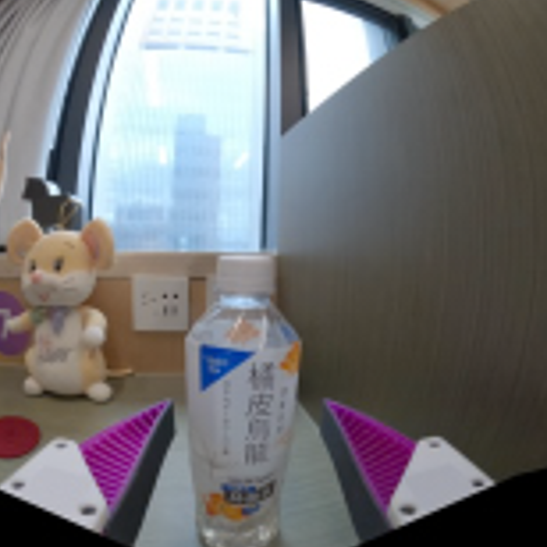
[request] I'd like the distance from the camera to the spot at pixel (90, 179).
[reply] 36.9 in.
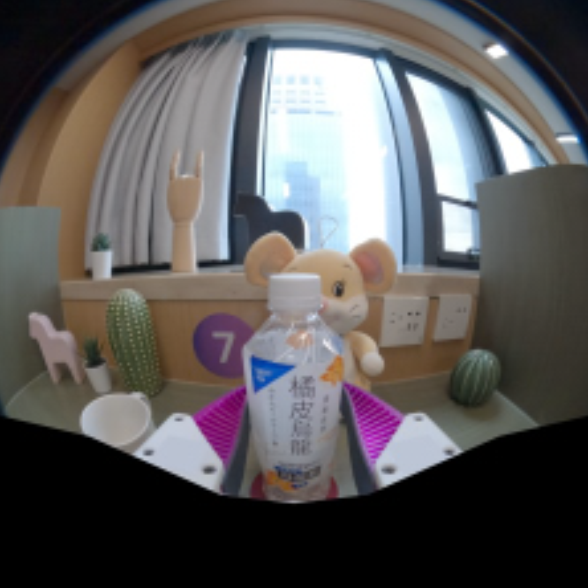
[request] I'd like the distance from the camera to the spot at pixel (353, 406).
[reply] 4.5 in.
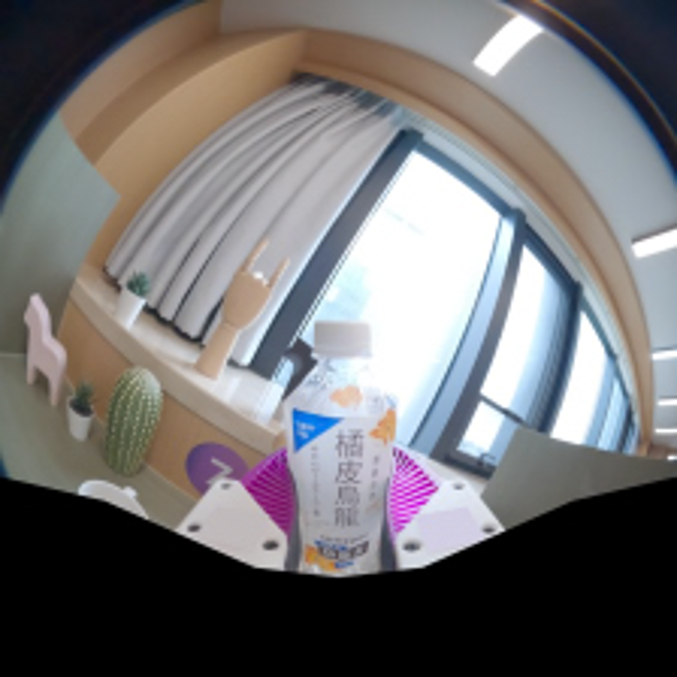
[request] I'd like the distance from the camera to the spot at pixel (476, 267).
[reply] 48.4 in.
